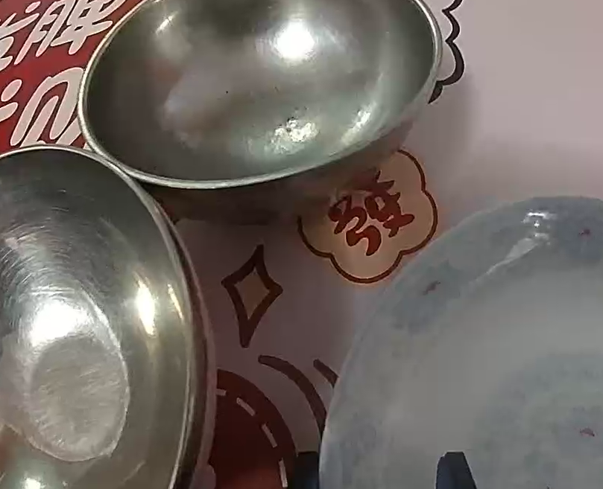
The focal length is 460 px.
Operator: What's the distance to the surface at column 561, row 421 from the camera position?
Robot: around 4.8in
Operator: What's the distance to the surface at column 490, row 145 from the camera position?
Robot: around 6.9in
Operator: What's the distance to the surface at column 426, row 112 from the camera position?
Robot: around 7.3in
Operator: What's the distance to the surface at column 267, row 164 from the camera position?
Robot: around 5.7in
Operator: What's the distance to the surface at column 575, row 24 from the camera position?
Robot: around 8.4in
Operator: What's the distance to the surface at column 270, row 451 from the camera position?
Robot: around 5.3in
